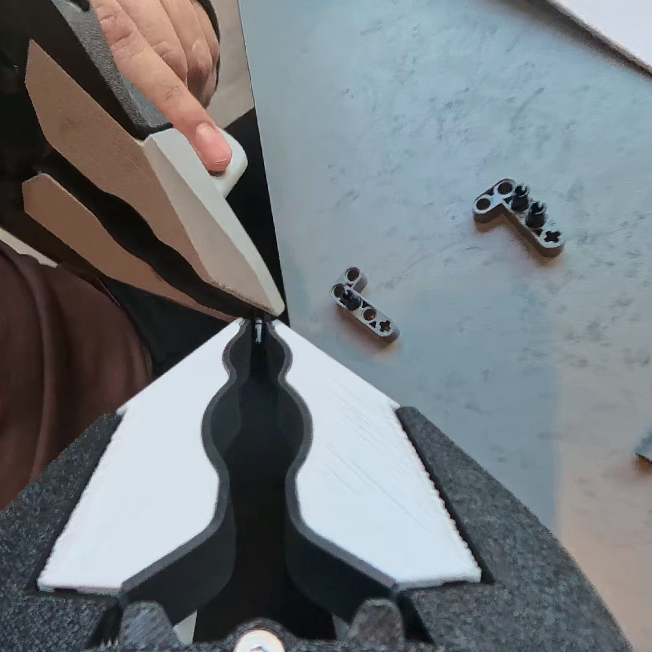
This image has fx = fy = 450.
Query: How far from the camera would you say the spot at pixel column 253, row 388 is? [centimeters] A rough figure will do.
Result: Close to 20 cm.
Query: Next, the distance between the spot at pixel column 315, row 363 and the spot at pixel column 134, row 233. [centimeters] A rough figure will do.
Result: Roughly 9 cm.
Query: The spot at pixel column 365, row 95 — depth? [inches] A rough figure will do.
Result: The spot at pixel column 365, row 95 sits about 8 in away.
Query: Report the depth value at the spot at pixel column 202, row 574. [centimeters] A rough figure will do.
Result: 6 cm from the camera.
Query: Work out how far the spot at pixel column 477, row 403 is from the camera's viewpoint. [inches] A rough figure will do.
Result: Approximately 6 in.
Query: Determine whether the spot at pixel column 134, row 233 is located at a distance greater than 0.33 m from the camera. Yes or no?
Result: no
